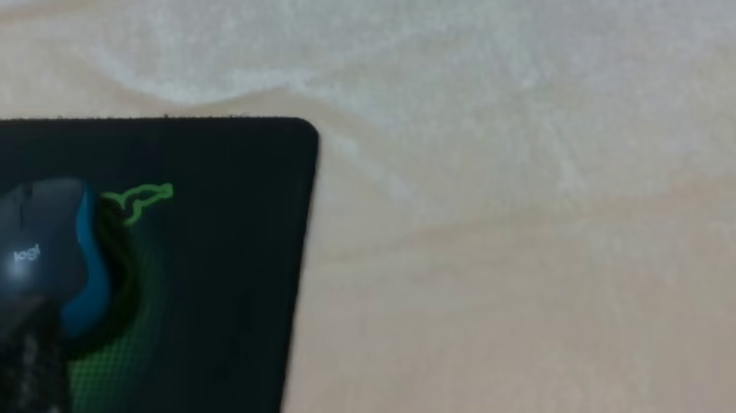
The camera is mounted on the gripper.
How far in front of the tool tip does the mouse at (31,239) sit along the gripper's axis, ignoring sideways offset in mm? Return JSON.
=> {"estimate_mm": 255}
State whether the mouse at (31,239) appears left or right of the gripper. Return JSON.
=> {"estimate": "left"}
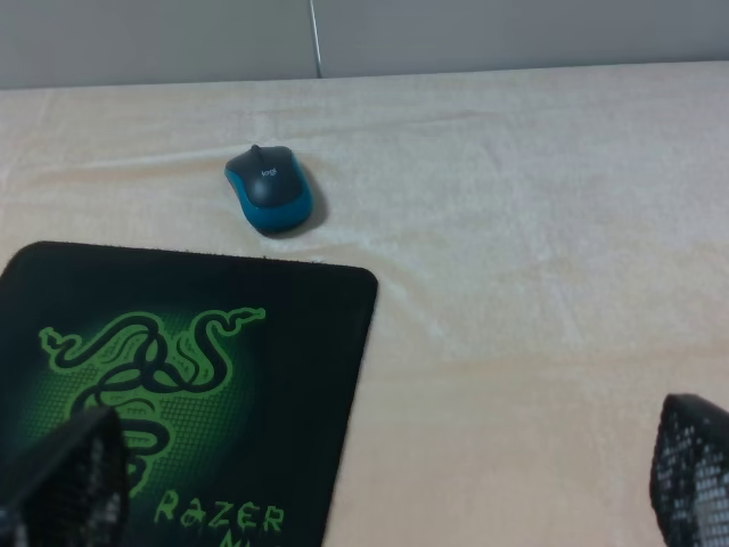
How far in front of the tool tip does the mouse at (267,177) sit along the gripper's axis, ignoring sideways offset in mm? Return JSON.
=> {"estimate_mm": 403}
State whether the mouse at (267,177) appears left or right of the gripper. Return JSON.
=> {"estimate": "left"}
